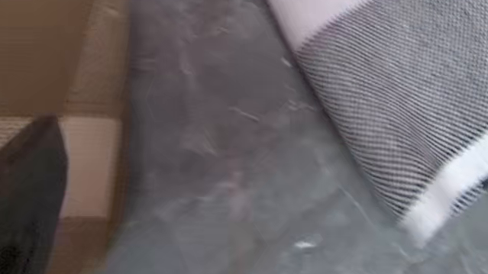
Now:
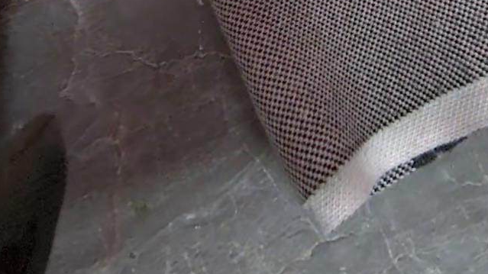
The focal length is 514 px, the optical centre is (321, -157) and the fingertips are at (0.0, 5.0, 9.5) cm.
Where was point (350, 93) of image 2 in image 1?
[423, 127]
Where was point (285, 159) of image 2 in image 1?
[376, 188]
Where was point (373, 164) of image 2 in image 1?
[450, 185]
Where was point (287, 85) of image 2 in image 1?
[373, 122]
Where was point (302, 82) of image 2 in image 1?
[385, 119]
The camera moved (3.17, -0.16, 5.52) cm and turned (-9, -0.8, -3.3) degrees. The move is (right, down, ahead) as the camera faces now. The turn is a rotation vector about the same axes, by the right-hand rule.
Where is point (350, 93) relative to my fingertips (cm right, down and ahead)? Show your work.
Match in image 1: (423, 127)
Lens distortion: small
Corrected for the turn = (423, 127) rotated by (9, 0.8, 3.3) degrees = (410, 35)
Shift in x = 410 - 350 = 60 px
Pixels from centre = 410 - 321 = 89 px
Depth = (focal length * move right - pixels from centre * move ahead) / shift = (514 * 3.17 - 89 * 5.52) / 60 = (1629.38 - 491.28) / 60 = 1138.1 / 60 = 19.0 cm
Right of the camera: about 1.1 cm
Down from the camera: about 8.7 cm
Offset = (right, down, depth) - fingertips = (1.1, 8.7, 19.0) - (0.0, 5.0, 9.5) = (1.1, 3.7, 9.5) cm
If I closed now, would that point be between the fingertips? no
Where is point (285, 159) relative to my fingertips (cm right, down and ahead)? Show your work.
Match in image 1: (376, 188)
Lens distortion: small
Corrected for the turn = (376, 188) rotated by (9, 0.8, 3.3) degrees = (362, 84)
Shift in x = 362 - 285 = 77 px
Pixels from centre = 362 - 321 = 41 px
Depth = (focal length * move right - pixels from centre * move ahead) / shift = (514 * 3.17 - 41 * 5.52) / 77 = (1629.38 - 226.32) / 77 = 1403.06 / 77 = 18.2 cm
Right of the camera: about -1.3 cm
Down from the camera: about 10.5 cm
Offset = (right, down, depth) - fingertips = (-1.3, 10.5, 18.2) - (0.0, 5.0, 9.5) = (-1.3, 5.5, 8.7) cm
If I closed now, would that point be between the fingertips? no
